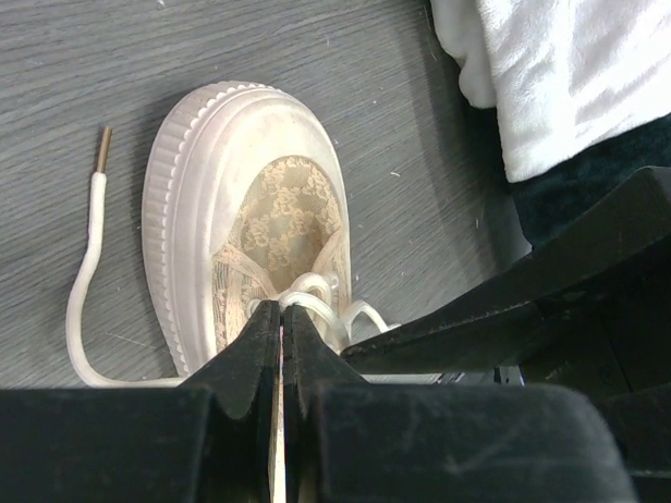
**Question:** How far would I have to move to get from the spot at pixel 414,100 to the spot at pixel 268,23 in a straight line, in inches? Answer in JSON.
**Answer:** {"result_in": 5.2}

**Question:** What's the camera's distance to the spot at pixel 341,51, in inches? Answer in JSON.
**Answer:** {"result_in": 10.9}

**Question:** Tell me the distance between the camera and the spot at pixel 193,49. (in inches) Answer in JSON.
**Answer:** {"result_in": 8.2}

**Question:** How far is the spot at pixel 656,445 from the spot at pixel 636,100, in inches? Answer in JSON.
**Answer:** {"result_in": 10.1}

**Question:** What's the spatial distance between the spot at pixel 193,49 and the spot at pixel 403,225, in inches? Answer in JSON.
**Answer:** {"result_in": 7.4}

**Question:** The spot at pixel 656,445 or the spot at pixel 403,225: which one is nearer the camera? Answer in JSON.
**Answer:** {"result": "spot at pixel 656,445"}

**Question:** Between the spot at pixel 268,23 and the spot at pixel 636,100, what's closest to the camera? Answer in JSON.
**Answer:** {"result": "spot at pixel 268,23"}

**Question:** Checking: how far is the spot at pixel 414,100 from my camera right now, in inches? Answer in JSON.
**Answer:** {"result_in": 13.2}

